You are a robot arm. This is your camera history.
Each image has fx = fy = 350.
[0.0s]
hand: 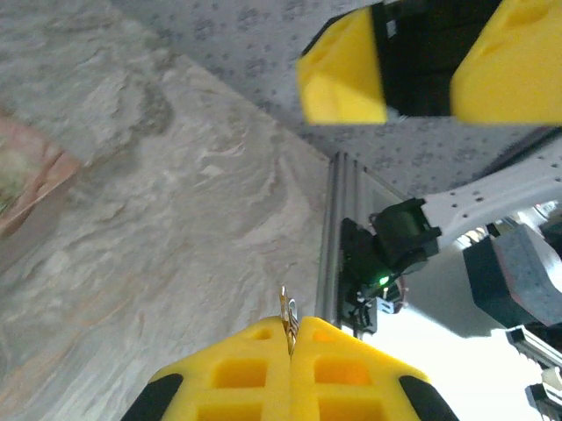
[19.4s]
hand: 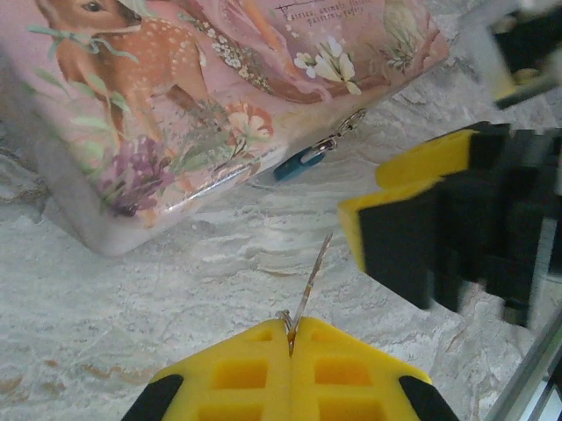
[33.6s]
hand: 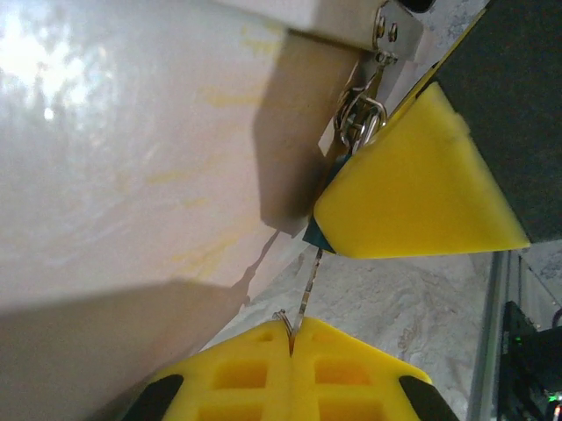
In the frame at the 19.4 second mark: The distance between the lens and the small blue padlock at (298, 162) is 20.9 centimeters.
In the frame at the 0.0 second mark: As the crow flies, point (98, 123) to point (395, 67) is 37.3 centimeters.
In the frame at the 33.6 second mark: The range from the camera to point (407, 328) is 31.0 centimeters.
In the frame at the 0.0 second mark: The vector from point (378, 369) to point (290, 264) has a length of 41.7 centimeters.
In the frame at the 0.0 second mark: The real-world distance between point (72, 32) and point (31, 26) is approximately 4.8 centimeters.
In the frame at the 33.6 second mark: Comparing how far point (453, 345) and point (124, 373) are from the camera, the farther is point (453, 345).
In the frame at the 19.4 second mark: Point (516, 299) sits 13.1 centimeters from the camera.
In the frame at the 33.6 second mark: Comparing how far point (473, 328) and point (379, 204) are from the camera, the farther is point (473, 328).
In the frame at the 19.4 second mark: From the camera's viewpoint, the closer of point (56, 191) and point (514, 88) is point (514, 88).
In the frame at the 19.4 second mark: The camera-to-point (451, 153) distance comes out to 19.8 centimeters.
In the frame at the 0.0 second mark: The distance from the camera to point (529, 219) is 124.4 centimeters.
